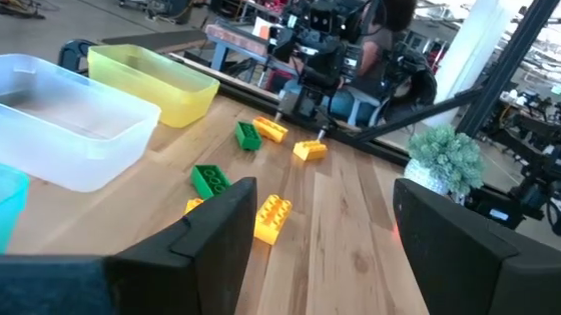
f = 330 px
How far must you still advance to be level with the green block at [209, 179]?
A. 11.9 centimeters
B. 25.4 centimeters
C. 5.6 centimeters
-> B
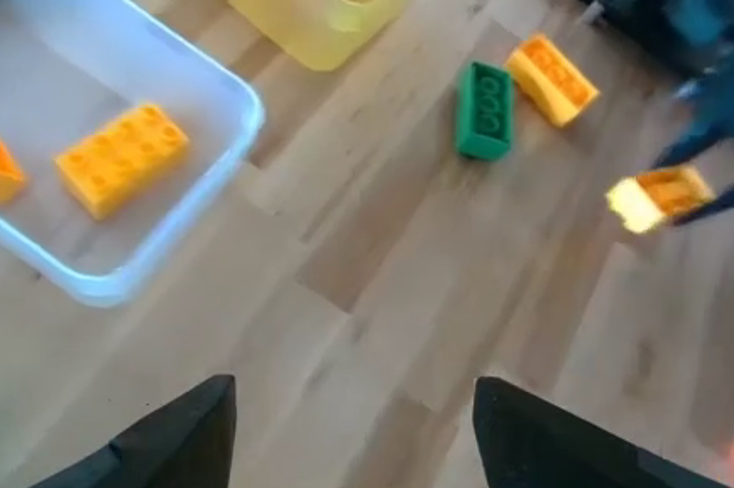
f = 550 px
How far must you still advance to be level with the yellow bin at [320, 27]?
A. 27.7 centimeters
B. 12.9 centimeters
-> A
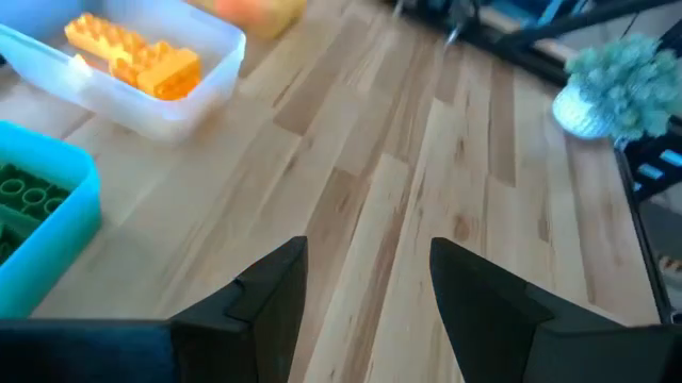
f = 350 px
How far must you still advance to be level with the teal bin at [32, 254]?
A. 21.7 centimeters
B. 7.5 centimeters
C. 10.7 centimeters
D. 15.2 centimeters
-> B
